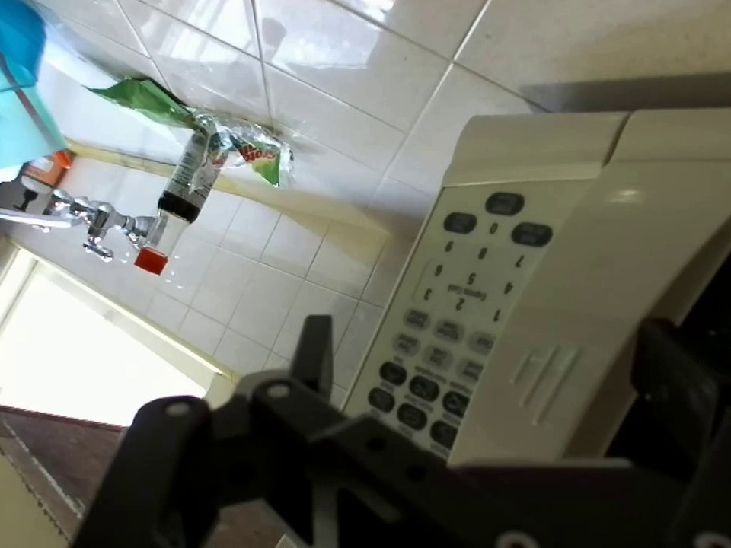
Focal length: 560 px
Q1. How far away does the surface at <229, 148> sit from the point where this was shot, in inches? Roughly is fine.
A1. 21 in.

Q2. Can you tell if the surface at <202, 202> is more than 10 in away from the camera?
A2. Yes.

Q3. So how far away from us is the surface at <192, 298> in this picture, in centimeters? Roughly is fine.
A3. 92 cm.

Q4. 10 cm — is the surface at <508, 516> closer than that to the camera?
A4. Yes.

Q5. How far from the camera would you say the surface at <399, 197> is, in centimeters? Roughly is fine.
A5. 54 cm.

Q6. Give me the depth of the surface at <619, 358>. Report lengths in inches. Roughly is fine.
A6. 6 in.

